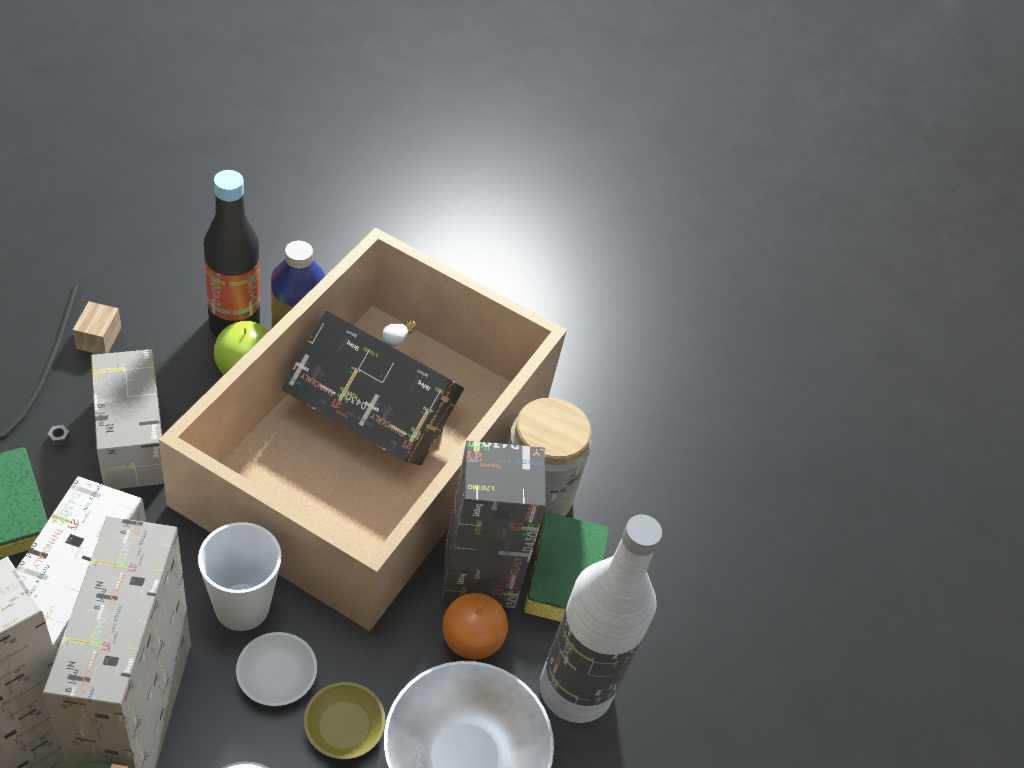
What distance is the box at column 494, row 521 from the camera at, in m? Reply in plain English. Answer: 1.17 m.
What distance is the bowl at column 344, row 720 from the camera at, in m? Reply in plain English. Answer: Maybe 1.19 m.
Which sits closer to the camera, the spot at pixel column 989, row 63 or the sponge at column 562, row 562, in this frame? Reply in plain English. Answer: Pretty sure it's the sponge at column 562, row 562.
